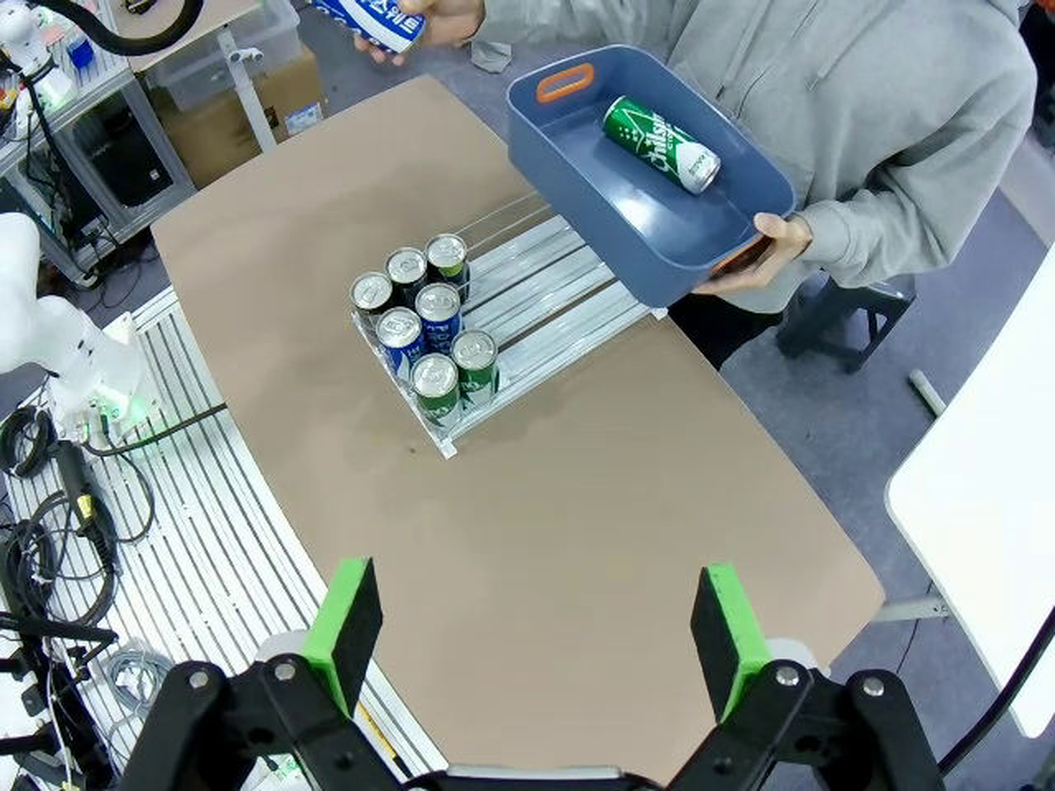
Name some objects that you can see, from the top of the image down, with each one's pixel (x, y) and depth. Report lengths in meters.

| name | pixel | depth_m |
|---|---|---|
| clear plastic container | [195, 73] | 1.524 |
| white table | [107, 73] | 1.224 |
| cardboard box | [211, 139] | 1.754 |
| green soda can | [666, 147] | 0.585 |
| black soda can | [407, 269] | 0.706 |
| black soda can | [371, 295] | 0.691 |
| metal can rack | [546, 299] | 0.836 |
| dark stool | [886, 302] | 1.478 |
| green soda can | [473, 353] | 0.653 |
| green soda can | [436, 386] | 0.638 |
| white table | [975, 501] | 0.764 |
| white table | [221, 571] | 0.816 |

